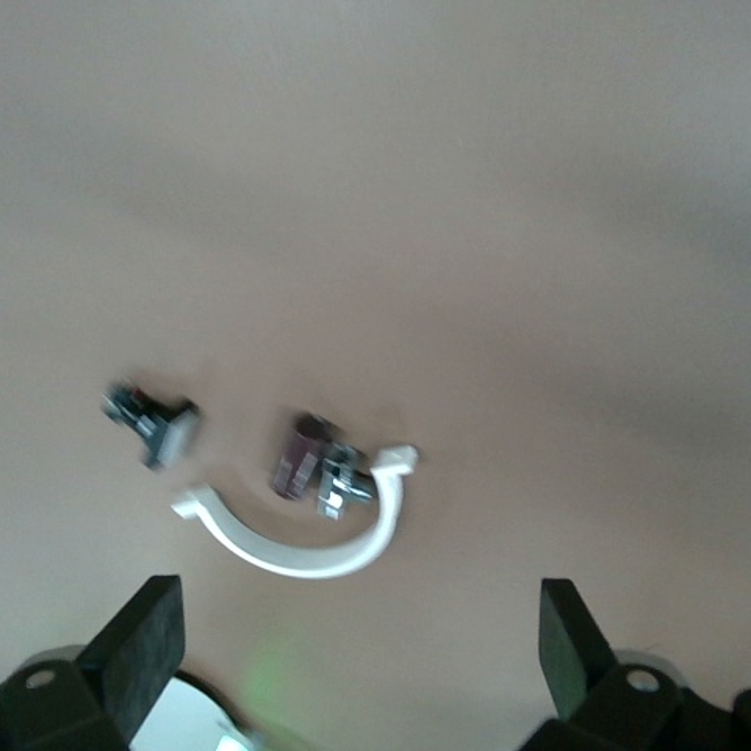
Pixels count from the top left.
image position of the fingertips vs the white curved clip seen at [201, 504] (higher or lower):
lower
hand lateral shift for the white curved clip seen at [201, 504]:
left by 147 millimeters
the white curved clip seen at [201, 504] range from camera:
480 millimeters
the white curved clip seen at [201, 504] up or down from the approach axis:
down
